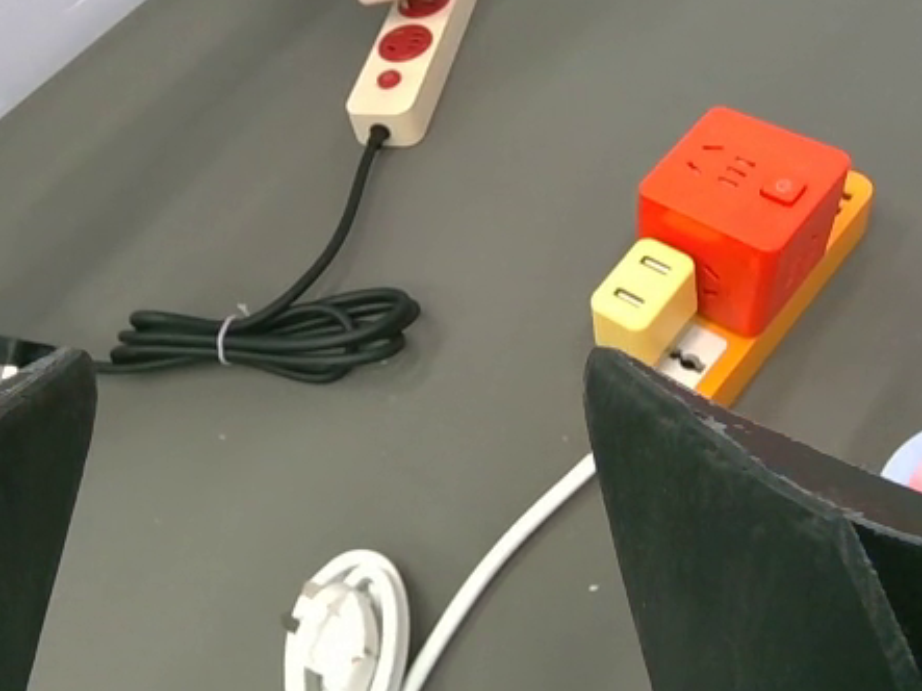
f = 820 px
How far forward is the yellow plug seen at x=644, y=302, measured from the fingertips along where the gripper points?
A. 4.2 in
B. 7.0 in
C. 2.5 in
A
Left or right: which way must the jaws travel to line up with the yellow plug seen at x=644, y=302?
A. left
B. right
B
